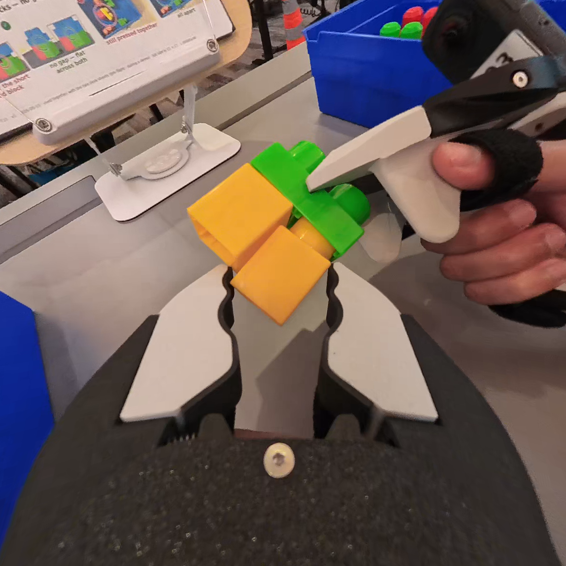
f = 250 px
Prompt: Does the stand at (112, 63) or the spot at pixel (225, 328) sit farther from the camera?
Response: The stand at (112, 63)

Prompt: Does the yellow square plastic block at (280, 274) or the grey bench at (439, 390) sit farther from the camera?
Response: The yellow square plastic block

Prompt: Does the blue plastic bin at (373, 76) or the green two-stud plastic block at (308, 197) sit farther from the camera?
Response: The blue plastic bin

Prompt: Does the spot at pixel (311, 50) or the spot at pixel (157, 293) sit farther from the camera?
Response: The spot at pixel (311, 50)

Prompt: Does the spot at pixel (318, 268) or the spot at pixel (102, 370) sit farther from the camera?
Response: The spot at pixel (318, 268)

